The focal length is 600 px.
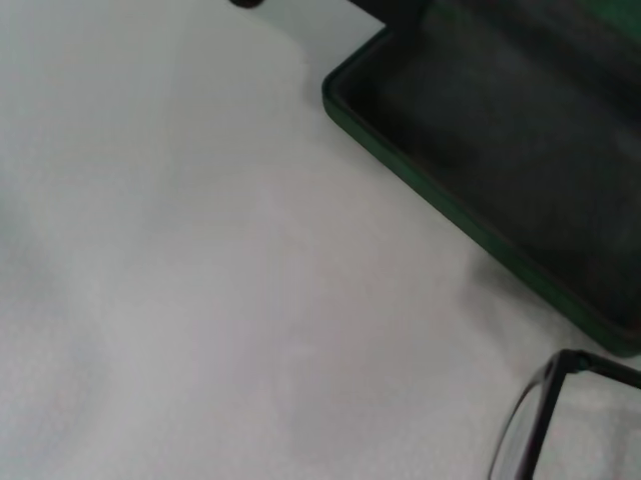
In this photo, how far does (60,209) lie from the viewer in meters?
0.250

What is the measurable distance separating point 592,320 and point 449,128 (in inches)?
3.57

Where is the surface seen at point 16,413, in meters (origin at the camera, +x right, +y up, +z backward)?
(-0.113, -0.063, -0.222)

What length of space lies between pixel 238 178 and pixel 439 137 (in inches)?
3.27

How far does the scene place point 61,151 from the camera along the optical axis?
0.260 meters

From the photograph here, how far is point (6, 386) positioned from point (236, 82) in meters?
0.152

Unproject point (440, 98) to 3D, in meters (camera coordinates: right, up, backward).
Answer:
(0.046, 0.059, -0.250)

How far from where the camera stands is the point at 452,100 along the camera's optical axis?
250 millimetres

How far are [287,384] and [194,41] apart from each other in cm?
15.9

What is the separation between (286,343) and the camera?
0.225m

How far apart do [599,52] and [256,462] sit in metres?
0.211

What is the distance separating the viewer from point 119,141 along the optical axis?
0.853ft

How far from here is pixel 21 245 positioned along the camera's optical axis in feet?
0.806

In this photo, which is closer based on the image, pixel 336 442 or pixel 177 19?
pixel 336 442

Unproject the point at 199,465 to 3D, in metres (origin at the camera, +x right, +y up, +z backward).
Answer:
(-0.044, -0.078, -0.212)

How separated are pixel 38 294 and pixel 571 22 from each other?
0.803 ft

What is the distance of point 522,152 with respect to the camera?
240mm

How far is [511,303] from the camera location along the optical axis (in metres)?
0.225

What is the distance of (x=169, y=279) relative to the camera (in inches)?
9.32

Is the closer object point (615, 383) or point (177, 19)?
point (615, 383)
